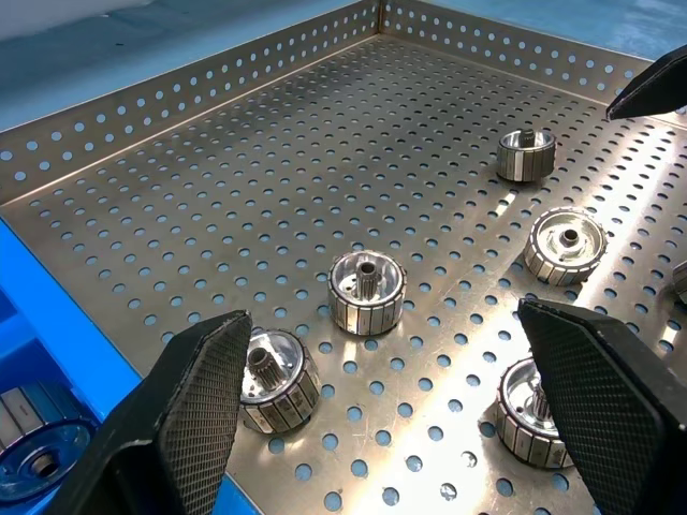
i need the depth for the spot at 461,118 37.4 cm
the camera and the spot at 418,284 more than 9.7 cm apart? Yep
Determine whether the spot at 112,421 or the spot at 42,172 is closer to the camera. The spot at 112,421
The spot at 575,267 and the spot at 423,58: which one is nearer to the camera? The spot at 575,267
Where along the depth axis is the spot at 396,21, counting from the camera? 47.9 cm
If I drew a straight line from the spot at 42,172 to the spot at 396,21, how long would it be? 39.6 cm
